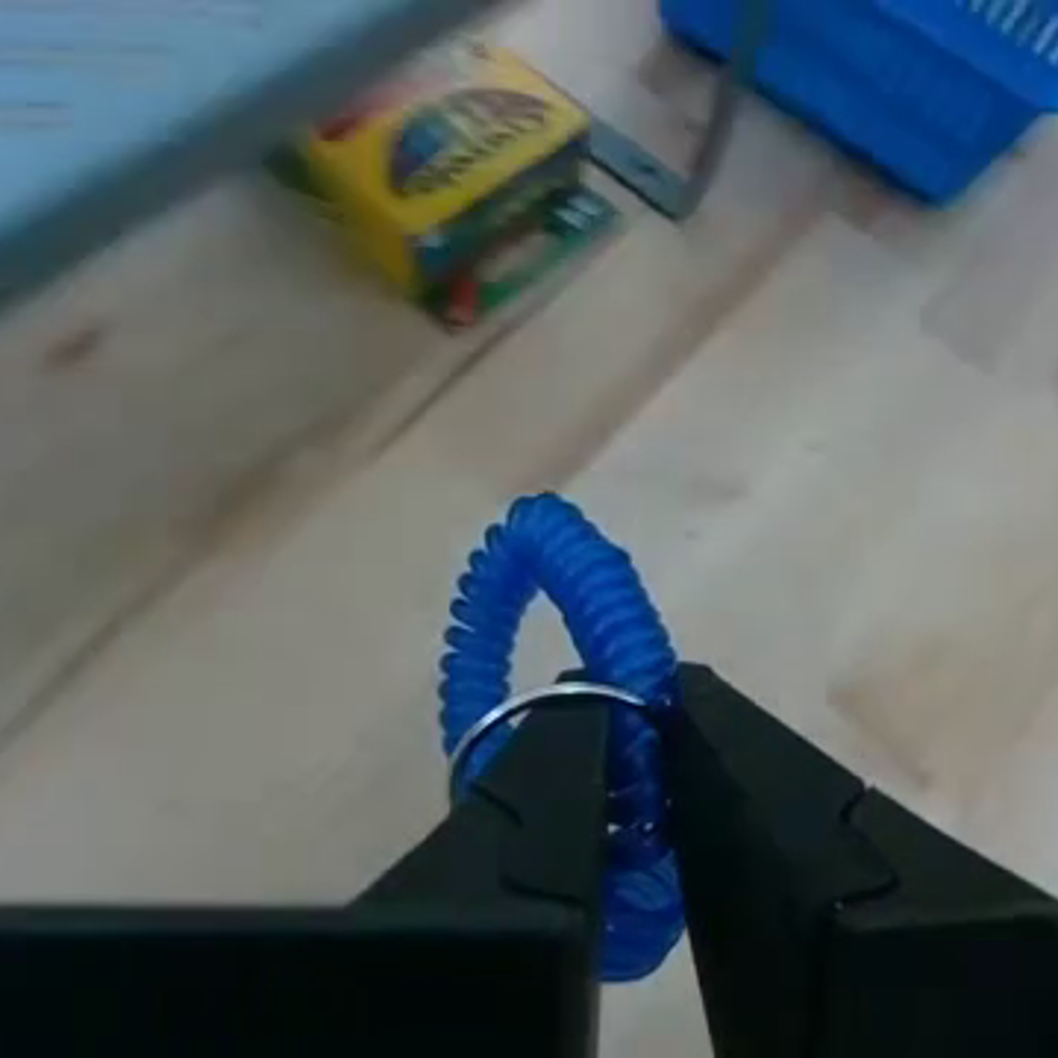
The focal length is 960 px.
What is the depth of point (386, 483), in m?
0.254
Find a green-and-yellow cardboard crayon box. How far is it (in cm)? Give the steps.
Pixel: (448, 148)
Edges: (347, 229), (543, 79)
Size in the image = √((543 - 347)² + (229 - 79)²) = 247 px
Real size ≈ 7.5 cm
Distance from the camera = focal length × real size / size in the image = 960 × 7.5 / 247 = 29.1 cm
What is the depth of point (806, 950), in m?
0.062
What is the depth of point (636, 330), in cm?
28.5
